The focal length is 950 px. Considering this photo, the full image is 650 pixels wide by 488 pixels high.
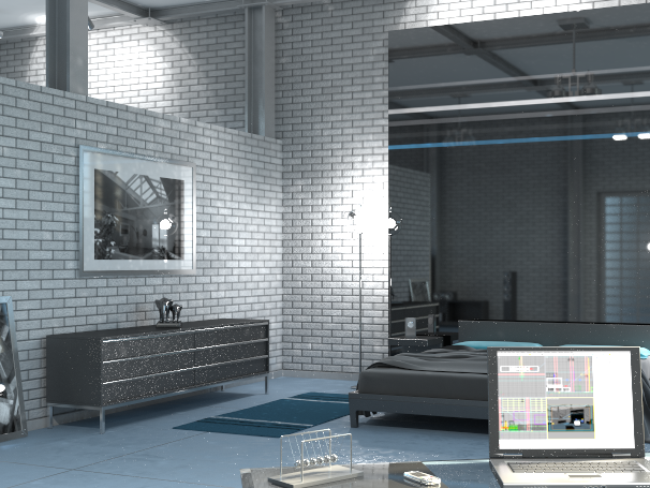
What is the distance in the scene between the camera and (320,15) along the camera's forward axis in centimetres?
996

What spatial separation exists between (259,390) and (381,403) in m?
2.43

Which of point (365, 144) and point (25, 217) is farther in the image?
point (365, 144)

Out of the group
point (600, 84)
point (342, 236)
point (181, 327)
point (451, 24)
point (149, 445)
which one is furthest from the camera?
point (342, 236)

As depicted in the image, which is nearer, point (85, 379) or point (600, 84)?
point (85, 379)

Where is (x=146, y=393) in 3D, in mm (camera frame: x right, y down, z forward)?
(-1345, 1128, 7292)

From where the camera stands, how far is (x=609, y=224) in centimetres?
836

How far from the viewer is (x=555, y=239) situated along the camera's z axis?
8597 millimetres

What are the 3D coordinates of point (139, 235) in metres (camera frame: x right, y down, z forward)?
(-1.54, -0.07, 8.07)

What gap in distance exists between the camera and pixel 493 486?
6.82ft

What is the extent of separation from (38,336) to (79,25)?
241cm

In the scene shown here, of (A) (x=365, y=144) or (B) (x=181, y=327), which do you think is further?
(A) (x=365, y=144)

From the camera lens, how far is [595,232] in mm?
8420

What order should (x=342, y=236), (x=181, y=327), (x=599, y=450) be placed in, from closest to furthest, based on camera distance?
(x=599, y=450), (x=181, y=327), (x=342, y=236)

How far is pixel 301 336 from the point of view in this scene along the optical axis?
10005 mm

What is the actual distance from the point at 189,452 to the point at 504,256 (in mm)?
3891

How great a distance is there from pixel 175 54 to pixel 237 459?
6.13 m

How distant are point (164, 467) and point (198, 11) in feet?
20.0

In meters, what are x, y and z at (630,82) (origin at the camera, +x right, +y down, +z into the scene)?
(2.71, -1.44, 8.30)

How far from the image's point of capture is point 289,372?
10.1m

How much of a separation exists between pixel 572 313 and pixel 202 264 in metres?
3.42

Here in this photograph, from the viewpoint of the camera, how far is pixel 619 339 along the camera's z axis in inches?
321

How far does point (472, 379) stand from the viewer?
6549 mm
